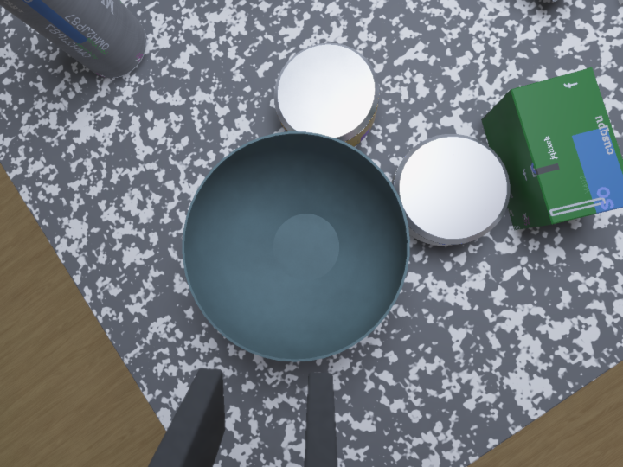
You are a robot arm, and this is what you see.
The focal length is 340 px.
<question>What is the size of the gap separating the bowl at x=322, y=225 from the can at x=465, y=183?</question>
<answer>Approx. 0.016 m</answer>
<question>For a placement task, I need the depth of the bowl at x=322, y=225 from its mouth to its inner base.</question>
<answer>Approx. 0.073 m</answer>
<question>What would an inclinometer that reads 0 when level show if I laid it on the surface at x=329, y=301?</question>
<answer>Approx. 44°</answer>
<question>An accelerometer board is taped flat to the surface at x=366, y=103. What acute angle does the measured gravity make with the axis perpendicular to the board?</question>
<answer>Approx. 1°</answer>
